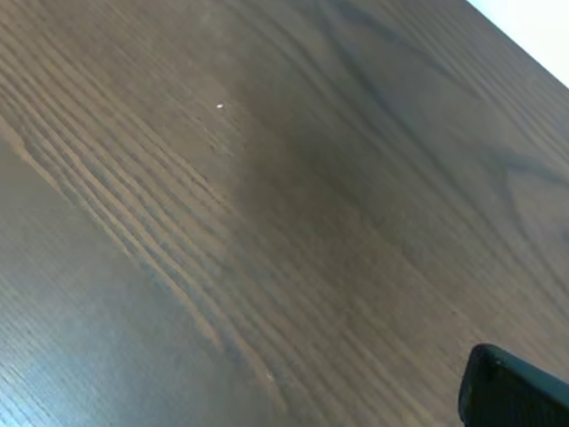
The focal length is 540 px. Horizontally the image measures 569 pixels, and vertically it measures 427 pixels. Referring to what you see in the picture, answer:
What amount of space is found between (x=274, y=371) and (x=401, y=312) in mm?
104

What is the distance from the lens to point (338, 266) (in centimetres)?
40.5

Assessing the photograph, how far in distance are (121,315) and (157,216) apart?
0.240 ft

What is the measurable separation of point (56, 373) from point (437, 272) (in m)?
0.282

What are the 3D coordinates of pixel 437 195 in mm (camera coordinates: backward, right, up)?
(-436, 115, 15)

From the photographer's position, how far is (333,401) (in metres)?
0.387

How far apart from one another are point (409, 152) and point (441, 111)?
0.046m

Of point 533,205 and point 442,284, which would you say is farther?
point 533,205

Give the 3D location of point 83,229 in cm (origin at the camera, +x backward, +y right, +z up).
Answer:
(-36.1, -14.1, -1.2)

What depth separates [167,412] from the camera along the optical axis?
0.355m

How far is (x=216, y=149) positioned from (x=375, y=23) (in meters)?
0.173

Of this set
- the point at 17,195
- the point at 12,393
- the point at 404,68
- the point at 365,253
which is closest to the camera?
the point at 12,393

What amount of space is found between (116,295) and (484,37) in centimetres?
36.7

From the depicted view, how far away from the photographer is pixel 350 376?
15.46 inches

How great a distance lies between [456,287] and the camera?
0.426 metres

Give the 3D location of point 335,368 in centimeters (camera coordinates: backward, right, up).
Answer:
(-39.1, 3.4, -10.8)

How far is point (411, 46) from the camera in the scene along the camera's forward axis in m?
0.455

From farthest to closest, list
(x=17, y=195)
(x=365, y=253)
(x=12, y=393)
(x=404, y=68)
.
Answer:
(x=404, y=68) > (x=365, y=253) > (x=17, y=195) > (x=12, y=393)

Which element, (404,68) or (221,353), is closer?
(221,353)

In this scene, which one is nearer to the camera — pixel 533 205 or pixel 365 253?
pixel 365 253

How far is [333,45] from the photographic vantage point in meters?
0.438

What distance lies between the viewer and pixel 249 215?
1.294 feet

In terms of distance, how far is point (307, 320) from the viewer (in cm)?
39.2
